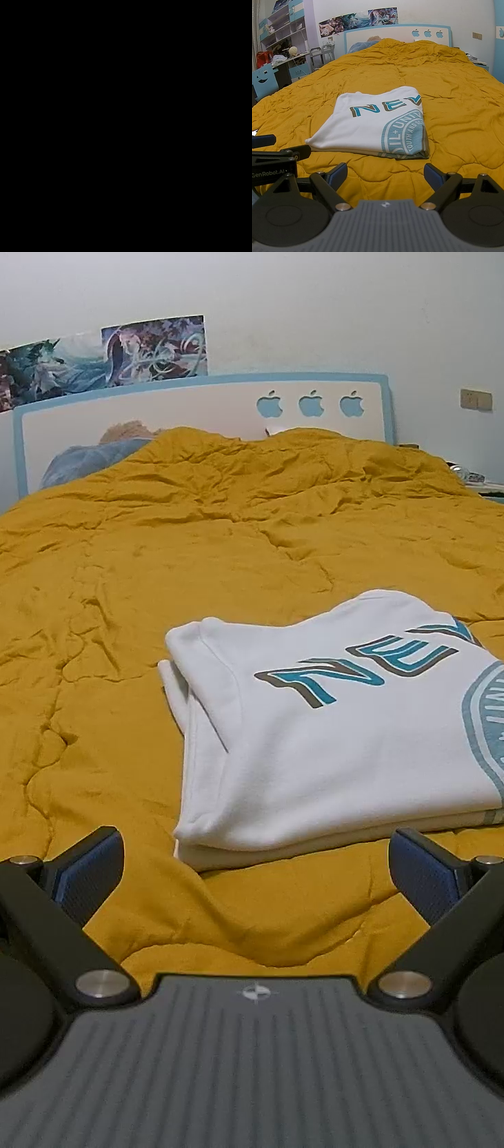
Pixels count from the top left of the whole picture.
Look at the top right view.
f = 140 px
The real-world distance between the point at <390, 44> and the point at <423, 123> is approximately 1572mm.
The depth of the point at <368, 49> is 1502mm.
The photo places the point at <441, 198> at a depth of 60mm.
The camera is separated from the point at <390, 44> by 1525mm.
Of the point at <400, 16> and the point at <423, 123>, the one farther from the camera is the point at <400, 16>.
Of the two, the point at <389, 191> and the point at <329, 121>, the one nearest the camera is the point at <389, 191>.
